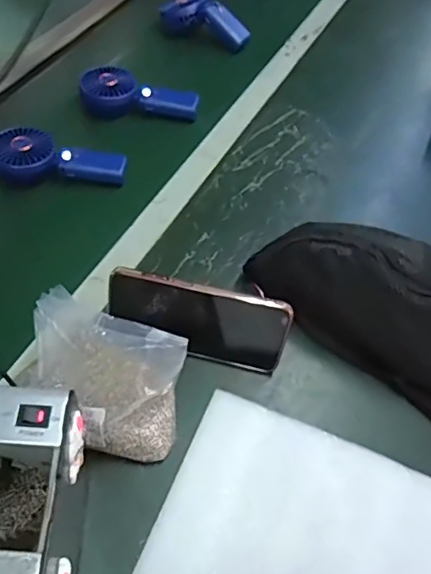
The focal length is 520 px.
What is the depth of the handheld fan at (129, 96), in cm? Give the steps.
Endpoints: (78, 90), (198, 96)
Actual span ≈ 18.4 cm
Span in the image = √((198 − 78)² + (96 − 90)²) = 120 px
Distance from the camera = focal length × actual span / span in the image = 520 × 18.4 / 120 = 79.7 cm
